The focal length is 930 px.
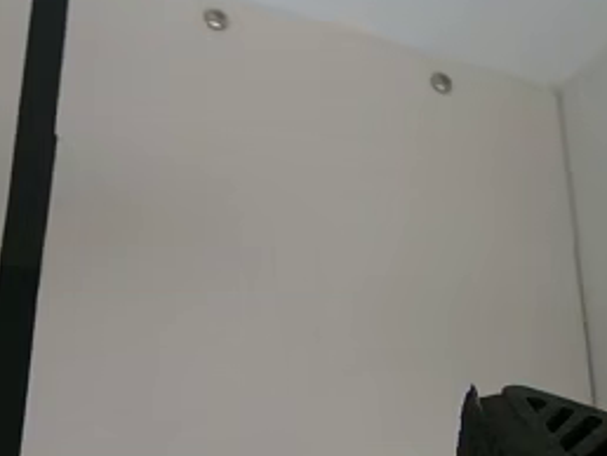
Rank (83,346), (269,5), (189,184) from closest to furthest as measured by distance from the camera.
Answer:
1. (83,346)
2. (189,184)
3. (269,5)

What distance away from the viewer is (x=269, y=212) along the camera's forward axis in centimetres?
47.4

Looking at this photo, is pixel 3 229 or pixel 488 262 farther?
pixel 488 262

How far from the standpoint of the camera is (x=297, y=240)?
1.554 feet

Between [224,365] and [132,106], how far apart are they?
0.14 meters

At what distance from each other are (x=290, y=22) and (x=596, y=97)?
0.19 meters

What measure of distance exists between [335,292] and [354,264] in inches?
0.84

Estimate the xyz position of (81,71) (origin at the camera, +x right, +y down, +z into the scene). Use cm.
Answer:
(-11.1, -7.7, 46.5)

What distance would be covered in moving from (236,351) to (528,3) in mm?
262

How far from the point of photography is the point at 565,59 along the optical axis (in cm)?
58.7

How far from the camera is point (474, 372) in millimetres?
485

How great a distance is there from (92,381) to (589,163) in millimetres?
326

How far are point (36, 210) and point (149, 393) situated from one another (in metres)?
0.10

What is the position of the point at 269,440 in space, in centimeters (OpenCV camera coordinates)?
(-1.6, 9.8, 41.7)

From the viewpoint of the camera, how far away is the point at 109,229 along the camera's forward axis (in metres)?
0.43

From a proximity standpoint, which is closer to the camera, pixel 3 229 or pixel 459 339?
pixel 3 229

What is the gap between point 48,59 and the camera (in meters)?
0.46

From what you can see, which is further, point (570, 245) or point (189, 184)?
point (570, 245)

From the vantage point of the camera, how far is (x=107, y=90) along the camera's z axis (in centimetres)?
46.6

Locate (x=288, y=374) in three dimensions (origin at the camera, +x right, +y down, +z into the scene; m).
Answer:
(-0.007, 0.070, 0.437)

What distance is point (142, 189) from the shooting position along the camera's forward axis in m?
0.45

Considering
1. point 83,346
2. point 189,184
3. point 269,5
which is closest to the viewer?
point 83,346

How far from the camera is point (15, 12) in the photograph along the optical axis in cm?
46.3
